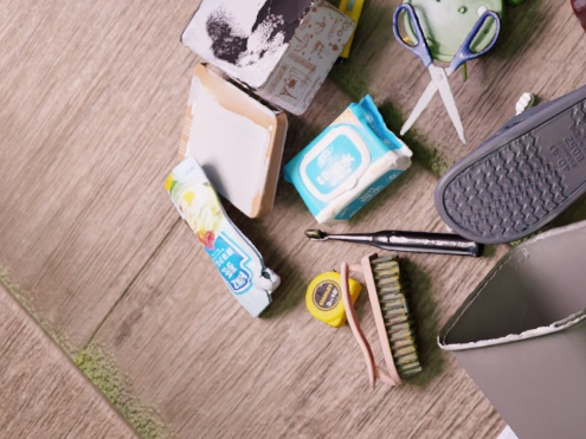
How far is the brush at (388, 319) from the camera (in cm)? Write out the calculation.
Opposite edges: (364, 256), (392, 385)
Physical size across the view ≈ 14.7 cm
Size in pixels = sqrt((392 - 364)^2 + (385 - 256)^2) = 132 px
Focal length ≈ 1090 px
Distance from the camera = focal length * physical size / size in pixels = 1090 * 14.7 / 132 = 121.4 cm
